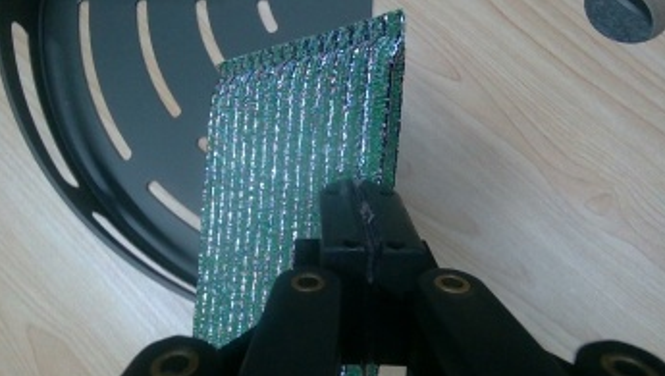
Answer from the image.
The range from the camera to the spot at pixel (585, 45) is 25.8 cm.
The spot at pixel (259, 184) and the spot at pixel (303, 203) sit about 2.7 cm from each other.
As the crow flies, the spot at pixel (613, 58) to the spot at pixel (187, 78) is 25.8 cm.
